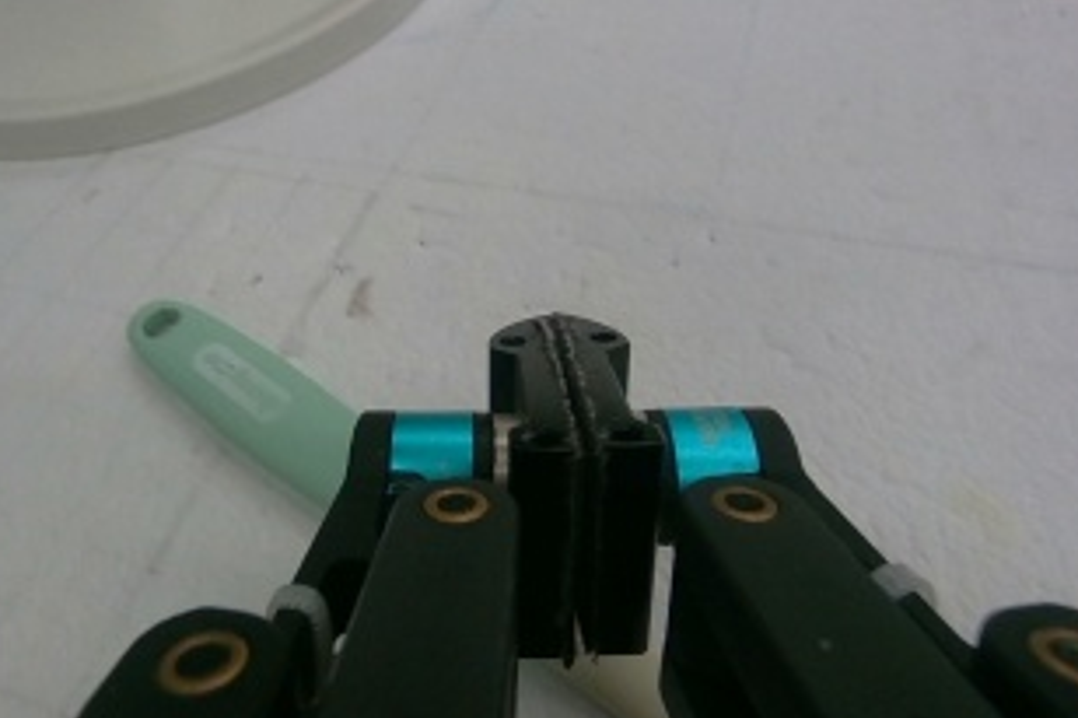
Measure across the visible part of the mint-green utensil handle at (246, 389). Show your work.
Real span ≈ 1.7 cm
Opposite edges: (218, 427), (273, 354)
Span in the image = √((273 - 218)² + (427 - 354)²) = 91 px
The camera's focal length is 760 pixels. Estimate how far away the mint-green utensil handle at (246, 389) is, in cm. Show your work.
Distance from the camera = focal length × real span / span in the image = 760 × 1.7 / 91 = 14.2 cm
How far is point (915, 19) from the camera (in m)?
0.200
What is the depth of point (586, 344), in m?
0.096
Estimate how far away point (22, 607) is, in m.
0.127
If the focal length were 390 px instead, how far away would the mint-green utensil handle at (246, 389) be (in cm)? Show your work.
Distance from the camera = focal length × real span / span in the image = 390 × 1.7 / 91 = 7.3 cm
